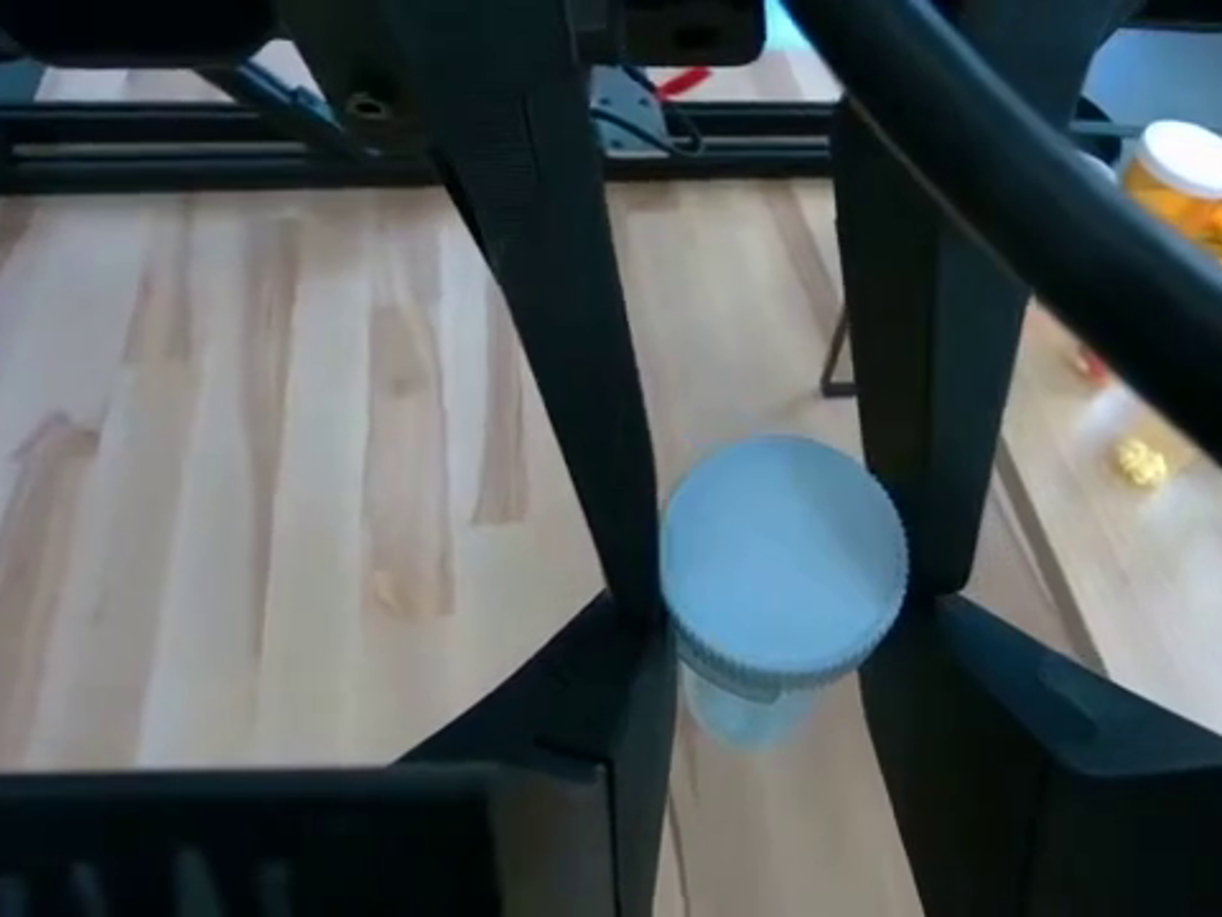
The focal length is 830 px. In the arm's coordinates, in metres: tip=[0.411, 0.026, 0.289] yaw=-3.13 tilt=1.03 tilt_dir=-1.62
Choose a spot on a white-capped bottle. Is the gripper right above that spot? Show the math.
White-capped bottle: pixel (782, 574)
Going straight down, the gripper lands at: (786, 592)
Offset right in the picture ~ -0.005 m
Offset up in the picture ~ -0.010 m (measured parallel to the ground, though from here the point appears above the landing spot)
Picture right, in the arm's axes = (cos(yaw), sin(yaw)) = (cos(-3.13), sin(-3.13)) = (-1.000, -0.012)
Picture up, in the arm's axes = (-sin(yaw), cos(yaw)) = (0.012, -1.000)
Move = offset right * picture right + offset up * picture up = -0.005 * (-1.000, -0.012) + (-0.010) * (0.012, -1.000) = (0.005, 0.010) m
Target = tip + move = (0.411, 0.026) + (0.005, 0.010) = (0.416, 0.036) m
Distance to move = sqrt(0.005**2 + 0.010**2) = 0.011 m
Lined up (within 0.02 m)? 0.011 < 0.02, so yes
